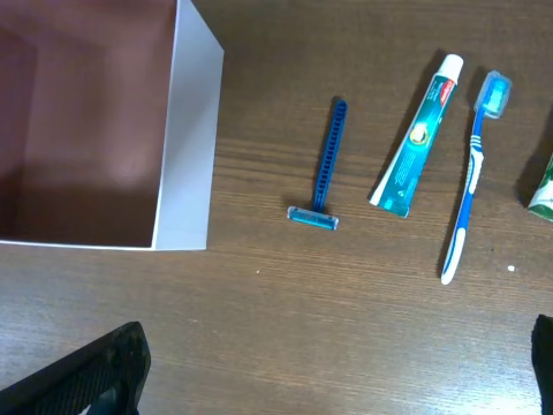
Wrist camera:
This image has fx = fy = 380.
(1) If you subtract the horizontal image position of the blue razor seen at (324, 167) from that of the toothpaste tube seen at (418, 131), measured from the left edge, is the result positive?
Solution: Yes.
(2) To extend this photo's scene beyond the blue-and-white toothbrush seen at (471, 173), continuing away from the gripper, should I add canvas on the right or left edge?
Solution: Right.
(3) Which sideways nudge to the blue razor seen at (324, 167) is the risky one with the blue-and-white toothbrush seen at (471, 173) nearby, left or right from the camera's view?
Solution: Right.
(4) To reach the container seen at (186, 137) from the image centre, should the gripper move away from or towards the image's right edge?
Solution: Away from.
